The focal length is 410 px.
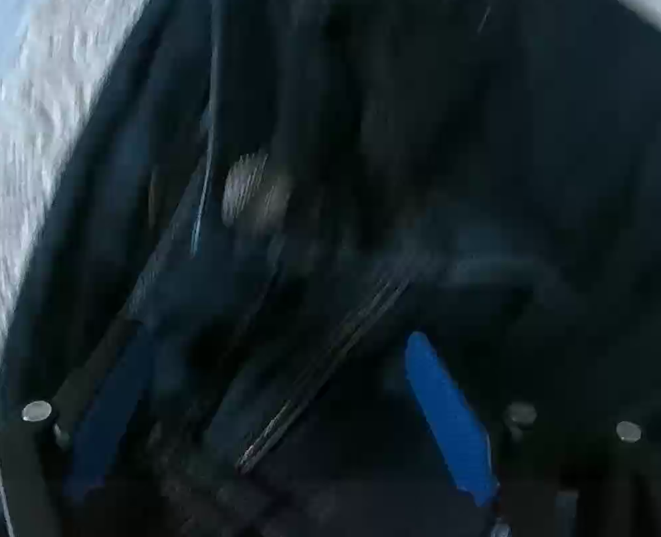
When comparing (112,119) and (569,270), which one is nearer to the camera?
(112,119)

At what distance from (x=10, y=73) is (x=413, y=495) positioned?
233mm

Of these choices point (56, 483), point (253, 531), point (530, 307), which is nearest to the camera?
point (56, 483)

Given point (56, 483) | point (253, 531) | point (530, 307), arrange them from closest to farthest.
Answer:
point (56, 483), point (253, 531), point (530, 307)

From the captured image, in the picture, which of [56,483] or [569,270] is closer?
[56,483]

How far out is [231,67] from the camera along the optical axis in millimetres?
133

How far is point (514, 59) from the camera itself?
0.157 meters

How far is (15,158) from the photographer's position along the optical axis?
0.122 metres

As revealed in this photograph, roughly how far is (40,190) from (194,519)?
0.133 m

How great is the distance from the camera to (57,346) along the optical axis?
0.125m

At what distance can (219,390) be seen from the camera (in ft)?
0.422

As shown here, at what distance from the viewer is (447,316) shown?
0.473 ft

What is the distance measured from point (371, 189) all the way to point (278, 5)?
83mm

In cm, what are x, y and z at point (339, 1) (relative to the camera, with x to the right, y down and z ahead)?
(0.7, -10.7, 14.2)

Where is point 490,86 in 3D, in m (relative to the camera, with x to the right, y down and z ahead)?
(0.070, -0.074, 0.154)

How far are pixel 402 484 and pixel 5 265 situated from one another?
167 millimetres

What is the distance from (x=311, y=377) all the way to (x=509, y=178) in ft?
0.355

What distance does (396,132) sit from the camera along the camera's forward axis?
0.475 feet

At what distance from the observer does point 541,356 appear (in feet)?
0.484

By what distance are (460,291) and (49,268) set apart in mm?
151

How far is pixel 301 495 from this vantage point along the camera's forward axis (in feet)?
0.417

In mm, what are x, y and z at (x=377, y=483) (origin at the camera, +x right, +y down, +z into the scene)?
(19, 76, 132)

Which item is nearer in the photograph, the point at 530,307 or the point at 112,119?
the point at 112,119
